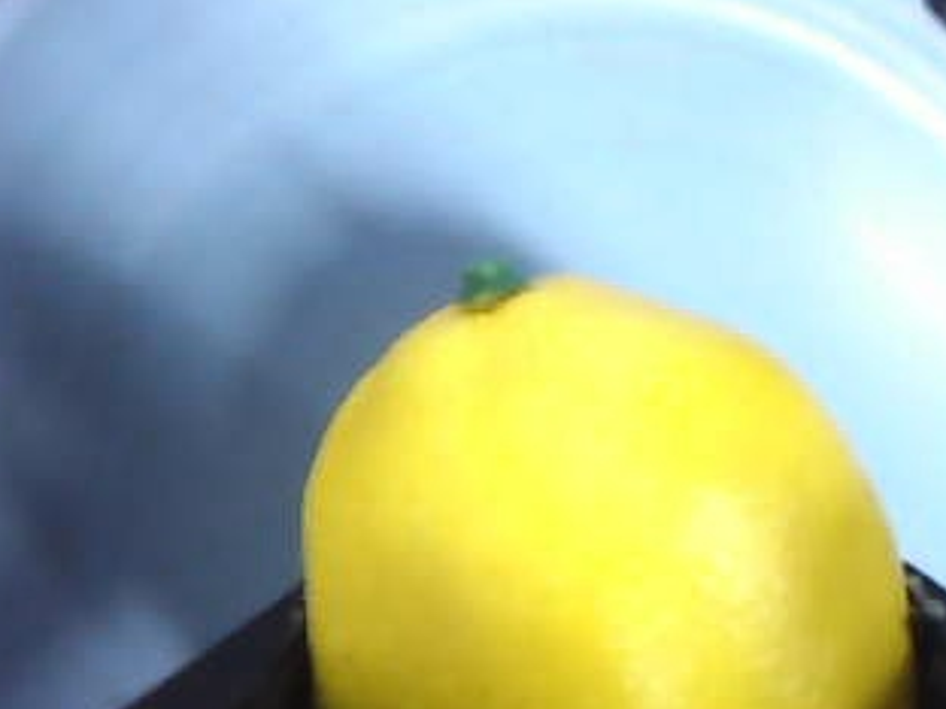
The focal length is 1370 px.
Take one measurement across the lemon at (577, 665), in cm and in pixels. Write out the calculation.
True span ~ 4.8 cm
Edges: (318, 669), (912, 661)
Span in pixels = sqrt((912 - 318)**2 + (669 - 661)**2) = 594 px
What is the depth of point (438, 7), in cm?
19.7
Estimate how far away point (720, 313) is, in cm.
21.4
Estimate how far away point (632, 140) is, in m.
0.212
